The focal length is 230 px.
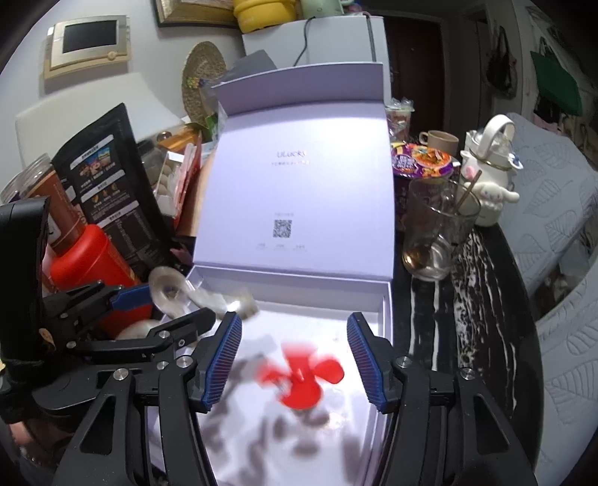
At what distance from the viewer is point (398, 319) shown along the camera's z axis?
9.07 inches

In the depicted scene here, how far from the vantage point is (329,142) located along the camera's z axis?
9.23 inches

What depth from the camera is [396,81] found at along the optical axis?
7.786ft

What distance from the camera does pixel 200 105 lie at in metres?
0.417

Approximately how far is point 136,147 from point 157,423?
13.08 inches

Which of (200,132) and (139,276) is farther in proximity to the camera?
(200,132)

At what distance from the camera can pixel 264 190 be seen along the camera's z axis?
0.246 m

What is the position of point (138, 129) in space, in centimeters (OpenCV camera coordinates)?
(-31.3, -25.2, 33.1)

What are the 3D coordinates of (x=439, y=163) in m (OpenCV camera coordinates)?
(0.204, -0.129, 0.258)

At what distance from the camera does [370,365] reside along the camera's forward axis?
77 mm

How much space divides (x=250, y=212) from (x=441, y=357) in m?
0.260

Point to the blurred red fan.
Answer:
(302, 377)

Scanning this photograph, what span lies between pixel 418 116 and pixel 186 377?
3.833m

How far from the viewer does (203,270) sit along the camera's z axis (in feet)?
0.851

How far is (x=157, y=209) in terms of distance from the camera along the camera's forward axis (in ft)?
0.918

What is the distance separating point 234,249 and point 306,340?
0.124 metres

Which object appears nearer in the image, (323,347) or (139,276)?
(323,347)
